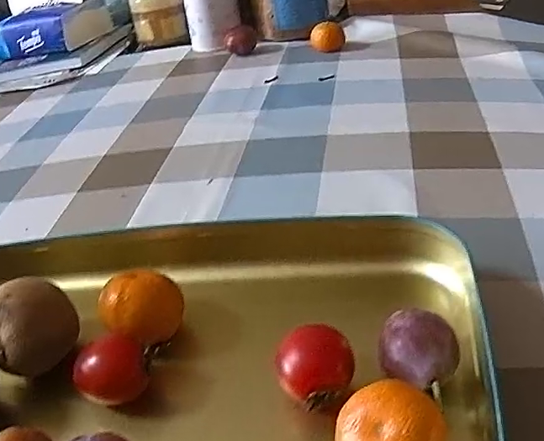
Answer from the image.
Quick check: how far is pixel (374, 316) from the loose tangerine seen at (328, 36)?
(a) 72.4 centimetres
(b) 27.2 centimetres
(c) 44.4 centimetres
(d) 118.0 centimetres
(c) 44.4 centimetres
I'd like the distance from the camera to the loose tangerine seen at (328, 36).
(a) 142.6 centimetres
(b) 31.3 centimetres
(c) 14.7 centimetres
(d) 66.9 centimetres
(d) 66.9 centimetres
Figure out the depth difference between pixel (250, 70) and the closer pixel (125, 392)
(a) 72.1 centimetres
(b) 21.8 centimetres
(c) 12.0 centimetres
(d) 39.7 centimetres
(d) 39.7 centimetres
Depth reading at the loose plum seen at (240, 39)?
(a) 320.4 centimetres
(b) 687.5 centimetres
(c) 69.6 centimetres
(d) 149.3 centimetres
(c) 69.6 centimetres
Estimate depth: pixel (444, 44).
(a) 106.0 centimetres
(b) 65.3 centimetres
(b) 65.3 centimetres
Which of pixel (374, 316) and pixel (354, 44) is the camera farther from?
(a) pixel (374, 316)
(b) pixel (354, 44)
(b) pixel (354, 44)
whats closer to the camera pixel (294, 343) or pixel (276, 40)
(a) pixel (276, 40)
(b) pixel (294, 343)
(b) pixel (294, 343)
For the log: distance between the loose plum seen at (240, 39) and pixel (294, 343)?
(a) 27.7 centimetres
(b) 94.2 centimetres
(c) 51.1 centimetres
(c) 51.1 centimetres
